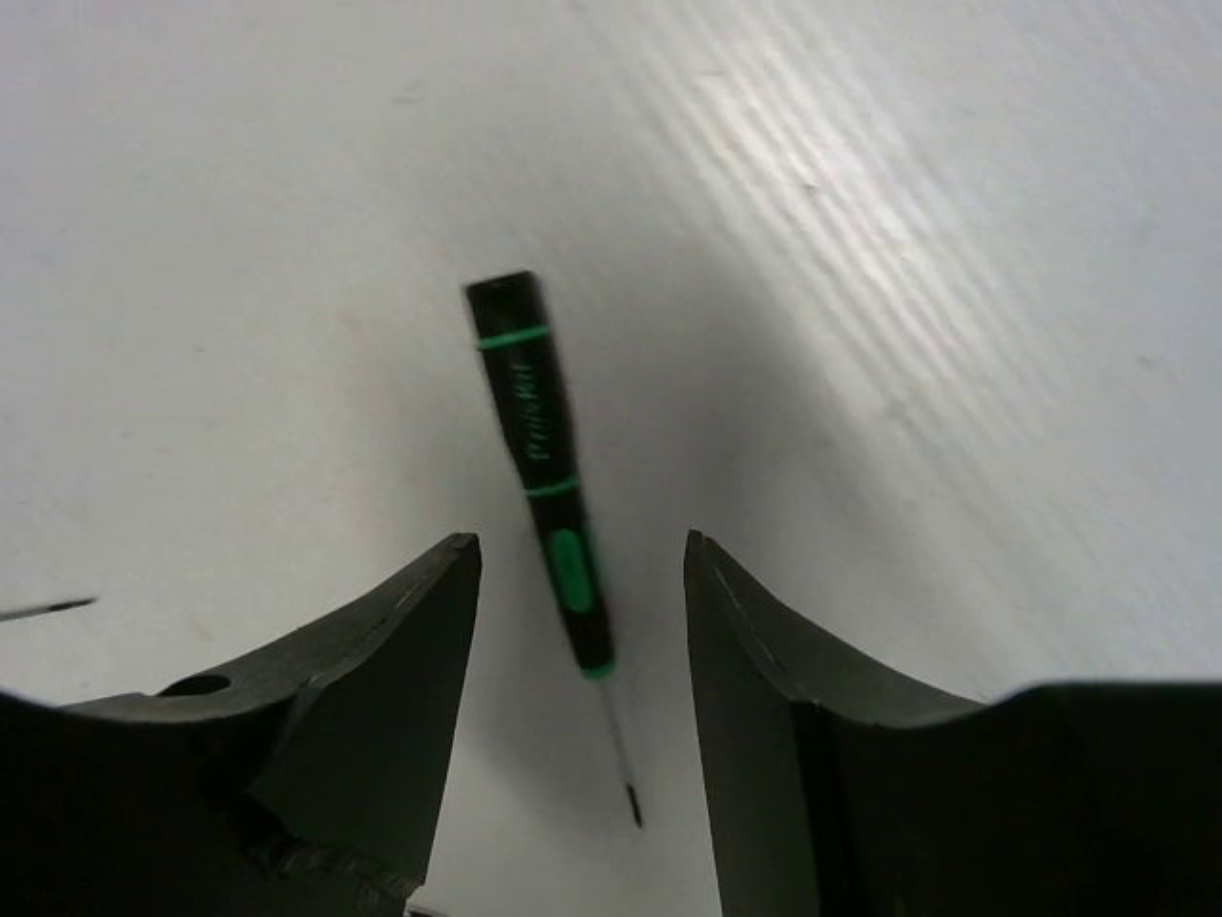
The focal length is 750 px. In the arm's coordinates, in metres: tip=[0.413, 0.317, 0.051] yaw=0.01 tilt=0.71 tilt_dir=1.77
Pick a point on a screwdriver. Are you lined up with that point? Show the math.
Screwdriver: at (535, 430)
Where the gripper would land if lowered straight down: (607, 511)
Offset right in the picture ≈ -0.015 m
Offset up in the picture ≈ 0.020 m
Picture right, in the arm's axes = (cos(yaw), sin(yaw)) = (cos(0.01), sin(0.01)) = (1.000, 0.010)
Picture up, in the arm's axes = (-sin(yaw), cos(yaw)) = (-0.010, 1.000)
Move = offset right × picture right + offset up × picture up = -0.015 × (1.000, 0.010) + 0.020 × (-0.010, 1.000) = (-0.015, 0.020) m
New position = tip + move = (0.413, 0.317) + (-0.015, 0.020) = (0.398, 0.337) m
Distance to move = √((-0.015)² + 0.020²) = 0.025 m
Lined up (within 0.02 m)? 0.025 ≥ 0.02, so no
